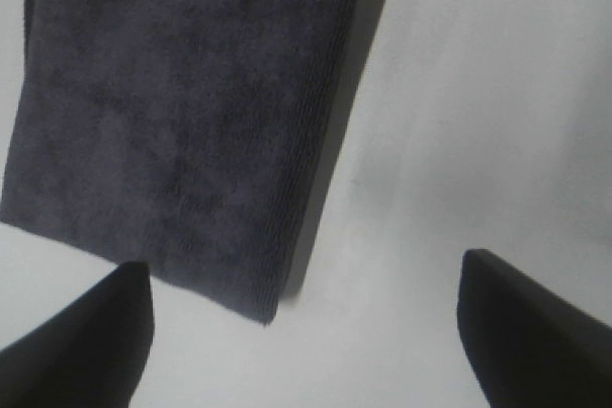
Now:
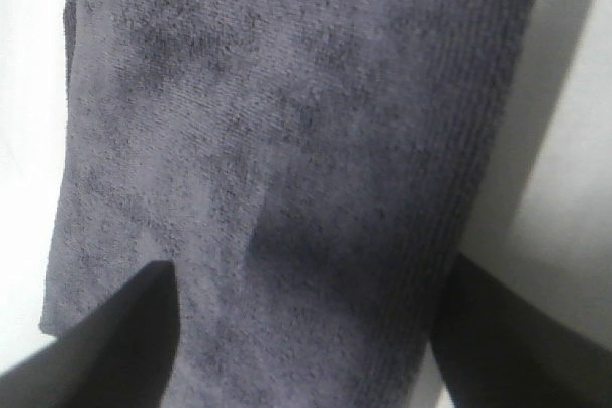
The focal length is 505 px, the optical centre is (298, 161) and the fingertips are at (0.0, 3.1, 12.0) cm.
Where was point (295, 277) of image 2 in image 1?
[237, 108]
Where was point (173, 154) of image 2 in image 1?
[136, 41]
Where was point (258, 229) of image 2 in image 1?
[208, 83]
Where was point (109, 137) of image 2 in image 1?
[75, 38]
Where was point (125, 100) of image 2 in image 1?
[94, 5]
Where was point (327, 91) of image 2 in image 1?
out of view
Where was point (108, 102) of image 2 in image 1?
[77, 8]
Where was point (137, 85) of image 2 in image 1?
out of view
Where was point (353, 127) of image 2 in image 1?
out of view
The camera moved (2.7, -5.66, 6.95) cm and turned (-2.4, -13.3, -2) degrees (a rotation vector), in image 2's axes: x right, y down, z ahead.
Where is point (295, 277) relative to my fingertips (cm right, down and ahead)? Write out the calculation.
In image 1: (237, 108)
Lens distortion: small
Without the rotation = (237, 108) rotated by (2.4, 13.3, 2) degrees = (357, 86)
Disparity in y = 86 - 277 = -191 px
Pixels from centre = 86 - 161 = -75 px
Depth = (focal length * move down - pixels from centre * move ahead) / disparity = (505 * (-5.66) - (-75) * 6.95) / (-191) = (-2858.3 - (-521.25)) / (-191) = -2337.05 / (-191) = 12.2 cm
Right of the camera = (x - centre x) * depth / focal length = (295 - 298) * 12.2 / 505 = -0.1 cm
Down from the camera = (y - centre y) * depth / focal length = (277 - 161) * 12.2 / 505 = 2.8 cm
From the fingertips = (right, down, depth) - fingertips = (-0.1, 2.8, 12.2) - (0.0, 3.1, 12.0) = (-0.1, -0.3, 0.2) cm
If I closed now, would that point be between the fingertips? yes
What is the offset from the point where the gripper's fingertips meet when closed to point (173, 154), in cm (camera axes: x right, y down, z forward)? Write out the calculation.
In image 1: (136, 41)
Lens distortion: small
Without the rotation = (136, 41) rotated by (2.4, 13.3, 2) degrees = (262, 21)
Disparity in y = 21 - 154 = -133 px
Pixels from centre = 21 - 161 = -140 px
Depth = (focal length * move down - pixels from centre * move ahead) / disparity = (505 * (-5.66) - (-140) * 6.95) / (-133) = (-2858.3 - (-973)) / (-133) = -1885.3 / (-133) = 14.2 cm
Right of the camera = (x - centre x) * depth / focal length = (173 - 298) * 14.2 / 505 = -3.5 cm
Down from the camera = (y - centre y) * depth / focal length = (154 - 161) * 14.2 / 505 = -0.2 cm
From the fingertips = (right, down, depth) - fingertips = (-3.5, -0.2, 14.2) - (0.0, 3.1, 12.0) = (-3.5, -3.3, 2.2) cm
If I closed now, would that point be between the fingertips? no
